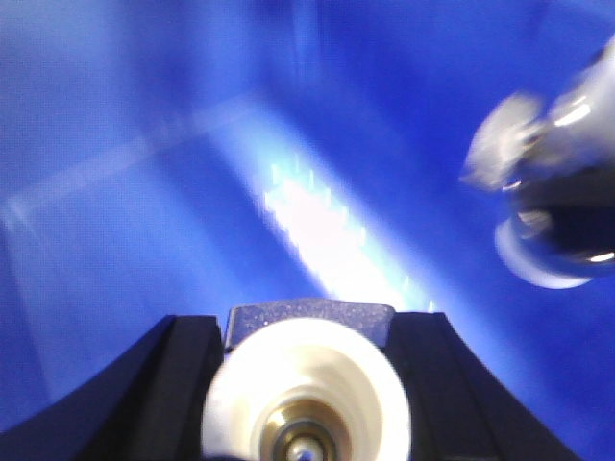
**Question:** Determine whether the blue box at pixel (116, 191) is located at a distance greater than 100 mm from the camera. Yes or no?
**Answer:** yes

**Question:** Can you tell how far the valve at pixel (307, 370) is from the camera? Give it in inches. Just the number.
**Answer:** 3.7

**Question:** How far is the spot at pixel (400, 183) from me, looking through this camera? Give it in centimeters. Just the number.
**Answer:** 35.2

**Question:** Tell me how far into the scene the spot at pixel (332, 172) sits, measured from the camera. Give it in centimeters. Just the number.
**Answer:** 36.4

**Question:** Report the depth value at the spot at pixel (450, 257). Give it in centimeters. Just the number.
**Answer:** 32.1

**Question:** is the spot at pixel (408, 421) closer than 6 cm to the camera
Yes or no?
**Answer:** no

